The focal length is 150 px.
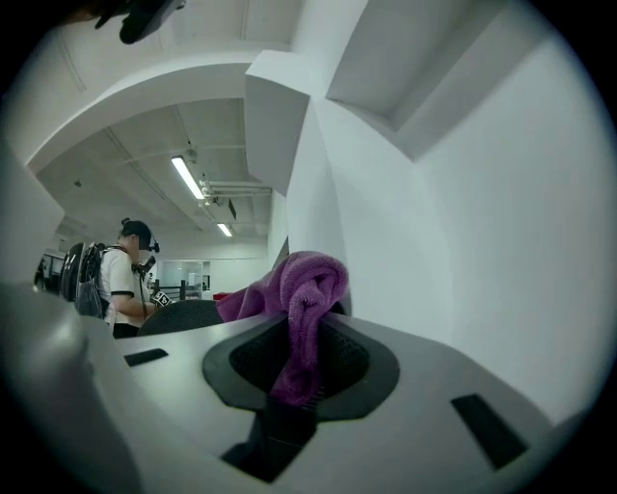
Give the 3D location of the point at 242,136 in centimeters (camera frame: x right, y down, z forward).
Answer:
(-96.1, -158.1, 179.6)

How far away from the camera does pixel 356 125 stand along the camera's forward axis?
22.2 cm

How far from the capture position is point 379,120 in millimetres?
252

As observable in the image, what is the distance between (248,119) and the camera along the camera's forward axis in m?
0.35

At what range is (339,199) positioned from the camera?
0.17 meters

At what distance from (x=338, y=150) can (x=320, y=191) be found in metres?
0.07

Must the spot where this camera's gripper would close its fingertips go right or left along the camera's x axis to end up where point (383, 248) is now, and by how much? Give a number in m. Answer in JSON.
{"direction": "right", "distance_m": 0.096}

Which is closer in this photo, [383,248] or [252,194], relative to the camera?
[383,248]

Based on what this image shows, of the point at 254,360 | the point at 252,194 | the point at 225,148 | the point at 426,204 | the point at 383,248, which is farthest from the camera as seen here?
the point at 252,194

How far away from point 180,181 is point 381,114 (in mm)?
3768

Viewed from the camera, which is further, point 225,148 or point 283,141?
point 225,148

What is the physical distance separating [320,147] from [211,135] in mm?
2512

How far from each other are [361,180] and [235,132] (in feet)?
7.96

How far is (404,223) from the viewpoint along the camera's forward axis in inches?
7.01

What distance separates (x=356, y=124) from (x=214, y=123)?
2.38 m

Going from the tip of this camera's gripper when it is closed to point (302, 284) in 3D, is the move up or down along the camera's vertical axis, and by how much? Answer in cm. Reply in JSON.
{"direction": "up", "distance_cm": 2.4}

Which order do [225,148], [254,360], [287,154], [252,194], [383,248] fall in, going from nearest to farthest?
[254,360] < [383,248] < [287,154] < [225,148] < [252,194]

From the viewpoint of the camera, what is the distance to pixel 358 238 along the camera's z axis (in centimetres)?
15.6

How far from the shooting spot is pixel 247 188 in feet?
8.24

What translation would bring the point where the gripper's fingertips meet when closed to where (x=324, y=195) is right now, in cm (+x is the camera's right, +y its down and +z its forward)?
(3.3, -12.2, 10.3)

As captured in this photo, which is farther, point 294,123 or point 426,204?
point 294,123

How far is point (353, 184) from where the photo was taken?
176 millimetres

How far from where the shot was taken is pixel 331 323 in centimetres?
8.3

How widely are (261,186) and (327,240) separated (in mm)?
2654

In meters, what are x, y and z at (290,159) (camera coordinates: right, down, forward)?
(-0.050, -0.259, 0.421)

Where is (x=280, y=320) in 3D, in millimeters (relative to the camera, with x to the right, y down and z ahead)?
(-17, 51, 86)

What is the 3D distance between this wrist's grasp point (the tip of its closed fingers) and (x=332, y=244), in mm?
103
